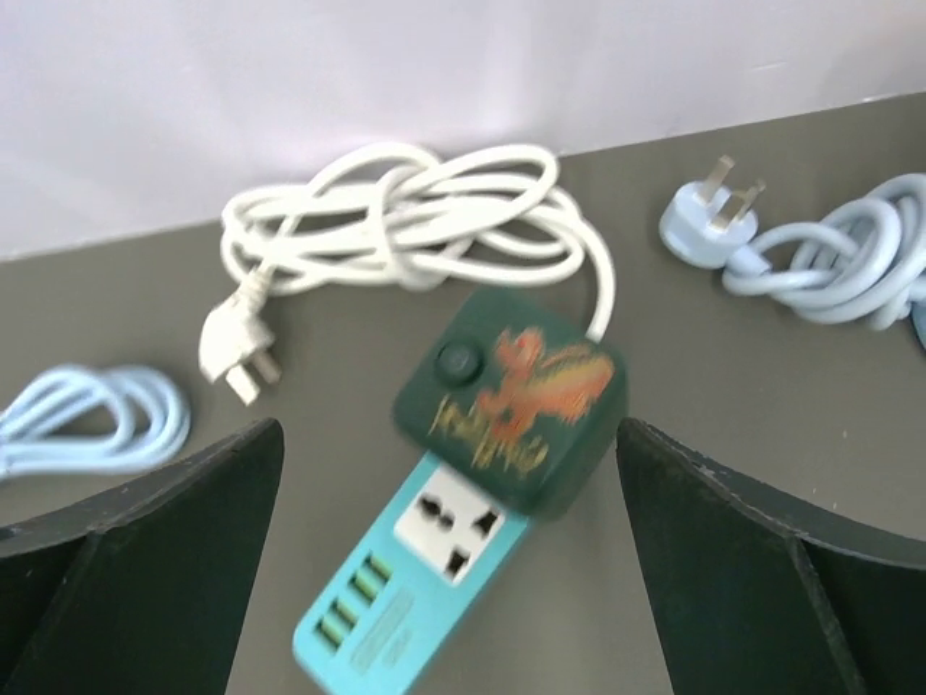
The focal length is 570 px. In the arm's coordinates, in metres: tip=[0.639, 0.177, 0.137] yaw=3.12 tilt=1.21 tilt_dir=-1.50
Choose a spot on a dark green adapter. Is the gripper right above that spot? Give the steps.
Dark green adapter: at (515, 398)
Spot straight below the gripper: (463, 440)
Error right in the image ≈ 0.016 m
Error up in the image ≈ 0.011 m
Image right, in the arm's axes = (cos(yaw), sin(yaw)) = (cos(3.12), sin(3.12)) = (-1.000, 0.022)
Image up, in the arm's axes = (-sin(yaw), cos(yaw)) = (-0.022, -1.000)
Move = error right × image right + error up × image up = 0.016 × (-1.000, 0.022) + 0.011 × (-0.022, -1.000) = (-0.016, -0.011) m
Target = tip + move = (0.639, 0.177) + (-0.016, -0.011) = (0.623, 0.166) m
Distance to move = √((-0.016)² + (-0.011)²) = 0.019 m
Lined up (within 0.02 m)? 0.019 < 0.02, so yes
